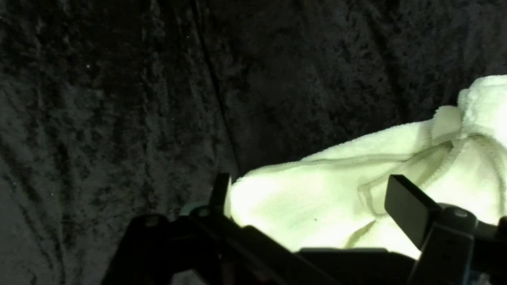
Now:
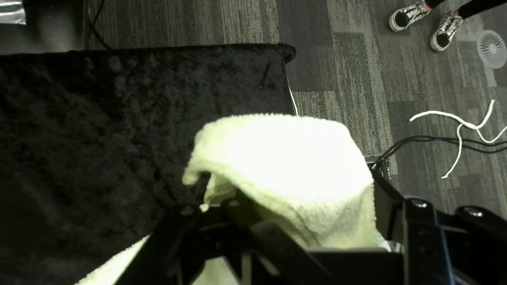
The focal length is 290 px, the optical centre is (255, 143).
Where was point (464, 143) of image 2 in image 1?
out of view
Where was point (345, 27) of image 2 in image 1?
out of view
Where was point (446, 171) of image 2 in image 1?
out of view
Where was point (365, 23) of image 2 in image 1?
out of view
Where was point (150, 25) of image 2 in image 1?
out of view
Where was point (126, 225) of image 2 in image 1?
[373, 117]
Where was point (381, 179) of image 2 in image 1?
on the gripper
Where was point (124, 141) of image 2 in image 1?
[390, 51]
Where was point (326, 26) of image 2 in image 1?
out of view
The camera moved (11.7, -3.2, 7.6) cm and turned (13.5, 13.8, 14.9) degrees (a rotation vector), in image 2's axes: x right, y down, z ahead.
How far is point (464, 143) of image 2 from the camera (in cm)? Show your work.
Same point in image 1: out of view, so can't triangulate
Depth ≈ 144.2 cm
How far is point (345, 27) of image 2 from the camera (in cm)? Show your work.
Same point in image 1: out of view, so can't triangulate
Depth ≈ 130.1 cm
